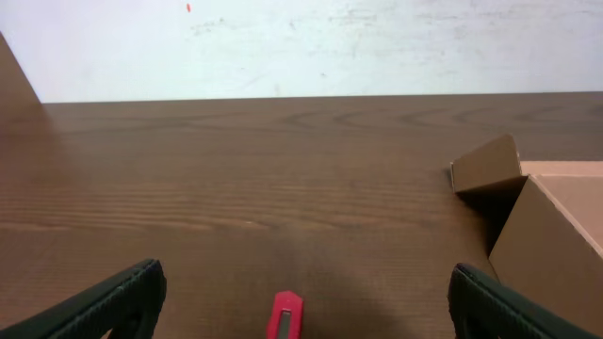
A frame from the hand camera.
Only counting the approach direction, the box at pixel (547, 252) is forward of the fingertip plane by 9.6 centimetres.
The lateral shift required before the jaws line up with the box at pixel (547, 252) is 17.2 centimetres to the right.
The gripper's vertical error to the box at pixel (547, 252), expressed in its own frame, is 7.4 centimetres down.
